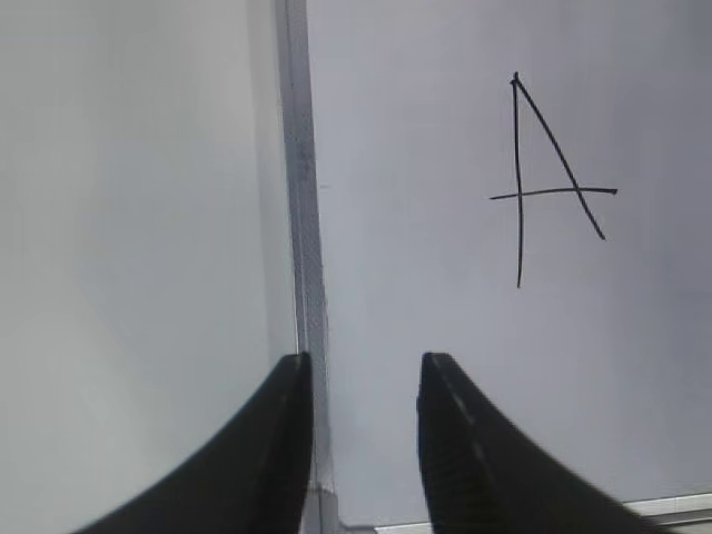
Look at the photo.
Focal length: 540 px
Operator: Question for the scene: gripper goes 180 millimeters ahead in its facing direction — is the grey strip at [293, 39] still beyond it?
Robot: yes
Operator: In order to align with the grey strip at [293, 39], should the arm translate left or right? Tell me briefly.
Robot: From what I can see, left.
Operator: In the gripper's own coordinates, how far up or down is the grey strip at [293, 39] from its approach axis? No need to be exact. Tell me briefly.
Robot: Approximately 76 millimeters up.
